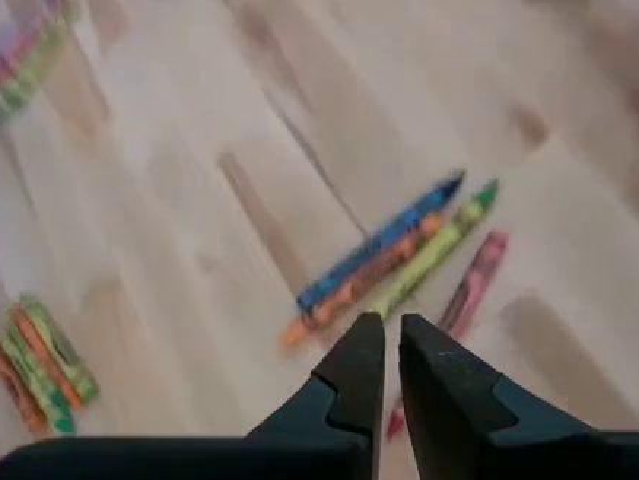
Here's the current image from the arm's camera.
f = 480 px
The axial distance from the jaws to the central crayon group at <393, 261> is 9.3 centimetres.
